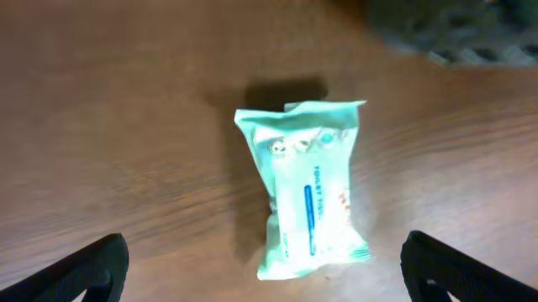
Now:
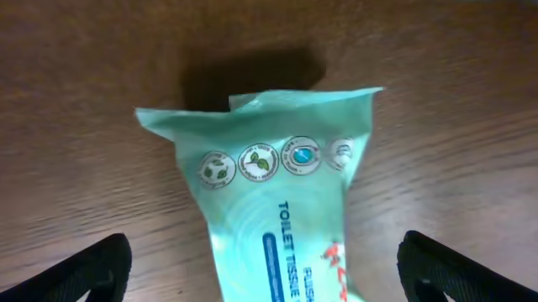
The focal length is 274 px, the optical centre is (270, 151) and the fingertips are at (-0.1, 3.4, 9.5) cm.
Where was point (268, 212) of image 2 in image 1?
[308, 171]
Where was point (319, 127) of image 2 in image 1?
[334, 122]
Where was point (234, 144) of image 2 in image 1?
[288, 131]
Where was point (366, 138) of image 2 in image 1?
[356, 130]
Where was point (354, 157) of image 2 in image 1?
[352, 140]
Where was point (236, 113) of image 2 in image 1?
[289, 114]
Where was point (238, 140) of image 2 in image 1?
[291, 129]
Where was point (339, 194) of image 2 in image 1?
[346, 161]
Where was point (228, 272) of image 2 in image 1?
[285, 209]
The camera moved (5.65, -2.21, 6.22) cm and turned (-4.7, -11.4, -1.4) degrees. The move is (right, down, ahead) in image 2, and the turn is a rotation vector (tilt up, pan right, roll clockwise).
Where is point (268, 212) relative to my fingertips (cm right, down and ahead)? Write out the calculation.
Same point in image 1: (308, 171)
Lens distortion: small
Without the rotation = (308, 171) rotated by (4.7, 11.4, 1.4) degrees = (366, 150)
Disparity in x = 366 - 268 = 98 px
Pixels from centre = 366 - 270 = 96 px
Depth = (focal length * move right - pixels from centre * move ahead) / disparity = (274 * 5.65 - 96 * 6.22) / 98 = (1548.1 - 597.12) / 98 = 950.98 / 98 = 9.7 cm
Right of the camera = (x - centre x) * depth / focal length = (268 - 270) * 9.7 / 274 = -0.1 cm
Down from the camera = (y - centre y) * depth / focal length = (212 - 151) * 9.7 / 274 = 2.2 cm
From the fingertips = (right, down, depth) - fingertips = (-0.1, 2.2, 9.7) - (-0.1, 3.4, 9.5) = (0.0, -1.2, 0.2) cm
If I closed now, would that point be between the fingertips? maybe
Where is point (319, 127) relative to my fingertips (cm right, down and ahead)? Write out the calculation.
Same point in image 1: (334, 122)
Lens distortion: small
Without the rotation = (334, 122) rotated by (4.7, 11.4, 1.4) degrees = (397, 98)
Disparity in x = 397 - 319 = 78 px
Pixels from centre = 397 - 270 = 127 px
Depth = (focal length * move right - pixels from centre * move ahead) / disparity = (274 * 5.65 - 127 * 6.22) / 78 = (1548.1 - 789.94) / 78 = 758.16 / 78 = 9.7 cm
Right of the camera = (x - centre x) * depth / focal length = (319 - 270) * 9.7 / 274 = 1.7 cm
Down from the camera = (y - centre y) * depth / focal length = (127 - 151) * 9.7 / 274 = -0.8 cm
From the fingertips = (right, down, depth) - fingertips = (1.7, -0.8, 9.7) - (-0.1, 3.4, 9.5) = (1.8, -4.2, 0.2) cm
If I closed now, would that point be between the fingertips? no
